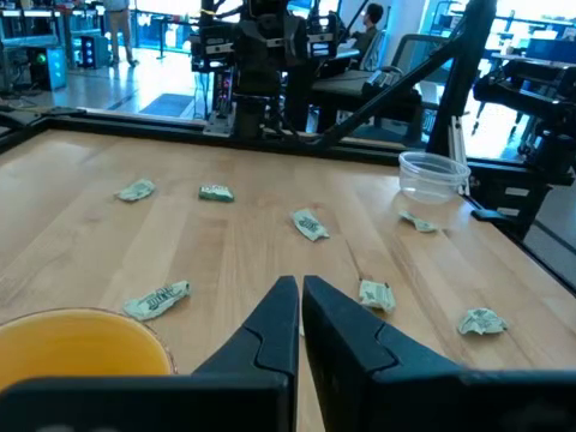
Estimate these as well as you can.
> If someone said the orange-yellow cup is farther from the camera than the green packet @ (x=213, y=192), would they be wrong or right?
wrong
> If the green packet @ (x=213, y=192) were perfectly sharp in this shot, would any blur on the orange-yellow cup come from it being behind the focus or in front of the focus?
in front of the focus
> Seen from the wrist camera, if the green-and-white packet @ (x=375, y=293) were carried over to a box held by the gripper, which way would the green-and-white packet @ (x=375, y=293) move, left or right?
left
> With y measured downward from the top of the image, whose center has the higher y number, the orange-yellow cup or the green packet @ (x=213, y=192)?
the orange-yellow cup
> If the camera photo were rotated 180 degrees, which side of the green-and-white packet @ (x=375, y=293) would the orange-yellow cup appear on: left or right?
right
> If you number the objects in this photo along a horizontal line so that the orange-yellow cup gets a smaller number than the green packet @ (x=213, y=192), do you start counting from the right or left?
left
